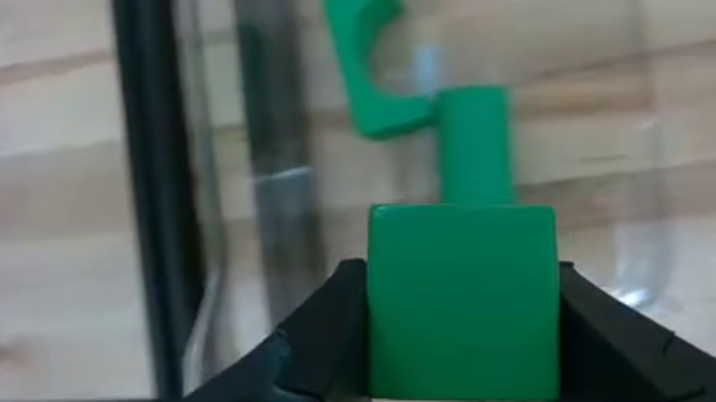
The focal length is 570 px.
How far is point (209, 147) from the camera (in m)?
0.259
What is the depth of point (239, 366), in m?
0.066
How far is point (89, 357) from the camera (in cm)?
26.7
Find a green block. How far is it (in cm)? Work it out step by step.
Pixel: (462, 258)
Edges: (463, 206), (463, 399)
Size in the image = 399 - 206 = 193 px
Physical size ≈ 2.9 cm
Distance from the camera = focal length · physical size / size in the image = 570 · 2.9 / 193 = 8.6 cm
